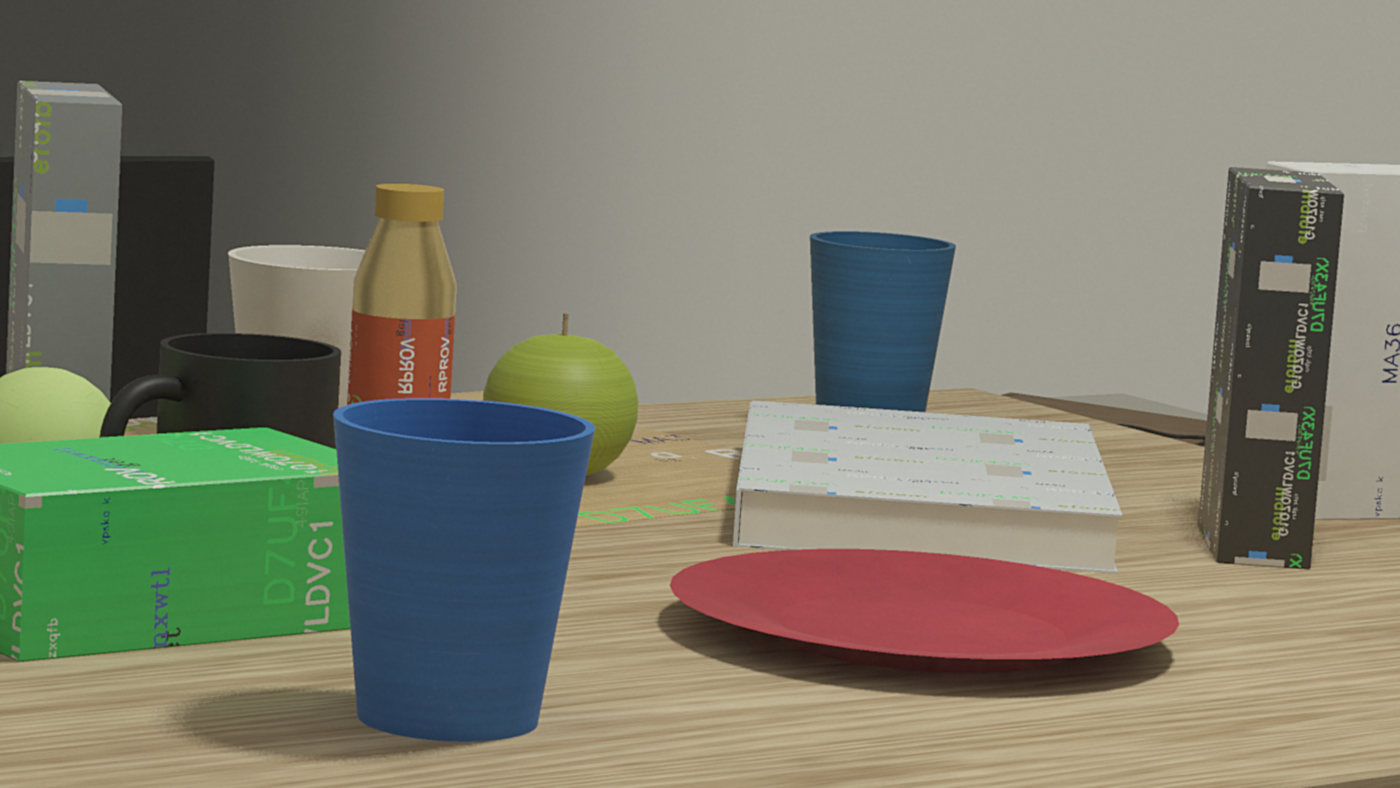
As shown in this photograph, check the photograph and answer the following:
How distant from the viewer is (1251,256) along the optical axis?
1706mm

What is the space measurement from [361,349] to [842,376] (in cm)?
29.5

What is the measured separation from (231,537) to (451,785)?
21.0cm

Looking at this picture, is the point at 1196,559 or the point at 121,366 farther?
the point at 121,366

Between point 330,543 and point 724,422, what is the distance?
56.2cm

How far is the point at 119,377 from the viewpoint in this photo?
3.518 meters

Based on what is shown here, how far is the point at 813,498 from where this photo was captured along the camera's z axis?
1692mm

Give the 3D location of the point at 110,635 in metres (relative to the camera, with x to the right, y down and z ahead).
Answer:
(-0.211, 0.086, 1.422)

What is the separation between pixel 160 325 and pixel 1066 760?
2.266m

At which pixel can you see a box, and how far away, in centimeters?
(167, 542), 143.0 centimeters

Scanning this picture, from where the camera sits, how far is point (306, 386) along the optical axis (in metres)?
1.605

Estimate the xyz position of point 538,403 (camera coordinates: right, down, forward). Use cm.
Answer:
(-7.3, 0.4, 179.0)

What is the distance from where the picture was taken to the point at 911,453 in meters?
1.805

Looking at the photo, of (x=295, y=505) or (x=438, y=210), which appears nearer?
(x=295, y=505)

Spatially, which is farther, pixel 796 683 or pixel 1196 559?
pixel 1196 559

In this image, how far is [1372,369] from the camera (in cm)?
184.5

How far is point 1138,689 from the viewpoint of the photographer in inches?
58.02

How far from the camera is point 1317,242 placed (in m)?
1.704
